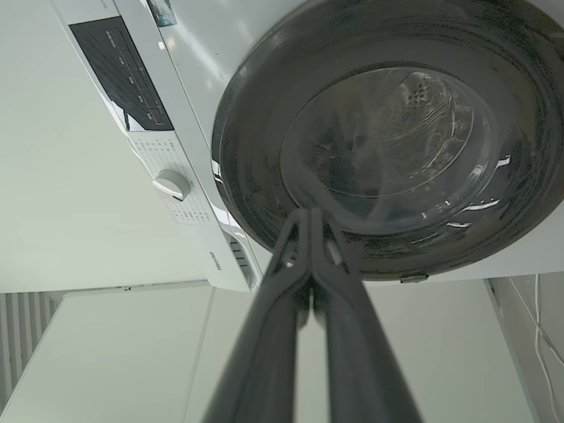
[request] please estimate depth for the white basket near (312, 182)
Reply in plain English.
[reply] I can't find the white basket in this picture.
[request] depth of the door near (250, 120)
Reply in plain English.
[reply] Around 43.8 centimeters.
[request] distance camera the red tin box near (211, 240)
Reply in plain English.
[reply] I'd need a view that shows the red tin box, and this one doesn't.
